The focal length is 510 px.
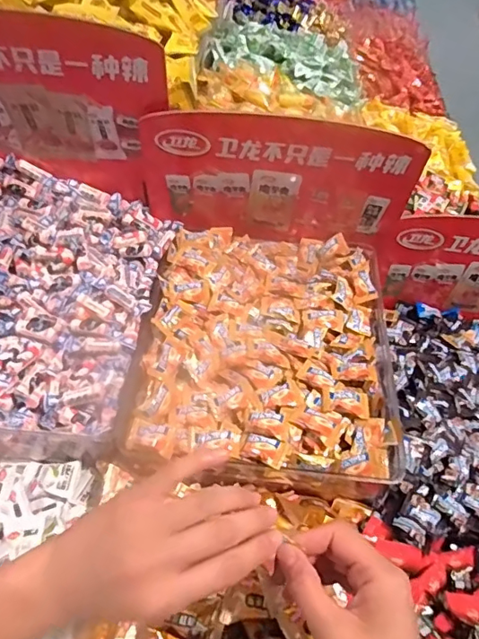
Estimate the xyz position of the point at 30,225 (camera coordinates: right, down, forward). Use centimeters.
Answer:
(-22.1, -9.9, 53.6)

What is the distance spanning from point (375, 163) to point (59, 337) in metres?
0.36

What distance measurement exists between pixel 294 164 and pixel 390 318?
249 millimetres

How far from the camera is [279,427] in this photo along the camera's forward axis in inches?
17.51

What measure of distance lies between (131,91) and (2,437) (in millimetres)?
355

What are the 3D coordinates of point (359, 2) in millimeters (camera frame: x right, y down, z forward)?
(341, -903, 1439)

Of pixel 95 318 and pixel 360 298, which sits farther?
pixel 360 298

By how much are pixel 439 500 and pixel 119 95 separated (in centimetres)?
49.1

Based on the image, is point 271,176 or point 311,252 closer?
point 271,176

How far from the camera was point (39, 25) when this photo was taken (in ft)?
1.42

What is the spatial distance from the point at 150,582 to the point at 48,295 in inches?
13.19

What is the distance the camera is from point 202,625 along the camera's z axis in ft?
1.26

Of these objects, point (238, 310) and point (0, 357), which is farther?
point (238, 310)

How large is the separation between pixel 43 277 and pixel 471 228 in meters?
0.48

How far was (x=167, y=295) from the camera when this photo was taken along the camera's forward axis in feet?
1.75

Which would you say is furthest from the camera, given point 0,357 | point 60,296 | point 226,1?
point 226,1

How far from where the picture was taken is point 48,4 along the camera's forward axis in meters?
0.51

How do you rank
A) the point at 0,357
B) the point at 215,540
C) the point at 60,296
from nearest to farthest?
the point at 215,540 → the point at 0,357 → the point at 60,296

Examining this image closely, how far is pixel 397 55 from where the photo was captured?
47.72 inches

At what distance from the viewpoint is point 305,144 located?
49.9cm

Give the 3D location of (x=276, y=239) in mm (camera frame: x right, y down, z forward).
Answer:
(46, -99, 621)

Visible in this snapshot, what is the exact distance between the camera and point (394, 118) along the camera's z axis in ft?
3.34

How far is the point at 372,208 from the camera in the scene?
563 mm
